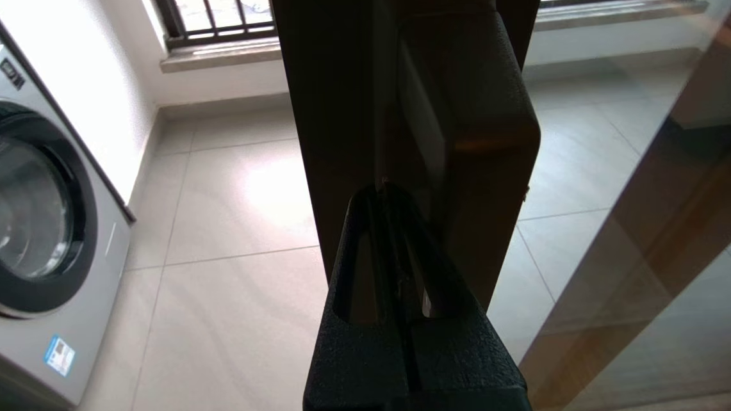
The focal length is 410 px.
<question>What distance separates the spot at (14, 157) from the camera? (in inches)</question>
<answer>Depth: 36.4 in.</answer>
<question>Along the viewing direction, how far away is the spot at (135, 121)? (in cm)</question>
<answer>165.7 cm from the camera.</answer>
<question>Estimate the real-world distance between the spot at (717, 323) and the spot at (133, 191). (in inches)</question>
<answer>Around 78.0 in.</answer>
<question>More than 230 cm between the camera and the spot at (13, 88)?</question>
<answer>No.</answer>
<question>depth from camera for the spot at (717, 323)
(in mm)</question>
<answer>About 1184 mm.</answer>
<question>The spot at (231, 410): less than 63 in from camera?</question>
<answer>Yes.</answer>
